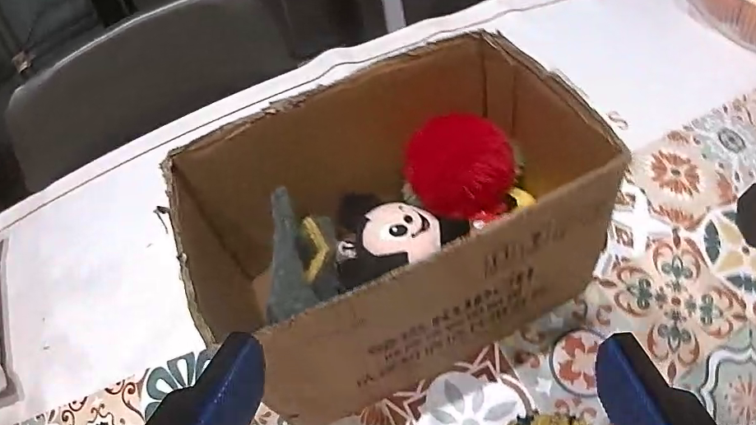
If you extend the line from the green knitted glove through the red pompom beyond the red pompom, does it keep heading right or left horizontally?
right
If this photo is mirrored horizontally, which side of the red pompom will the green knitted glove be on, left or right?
right
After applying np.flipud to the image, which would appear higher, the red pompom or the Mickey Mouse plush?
the Mickey Mouse plush
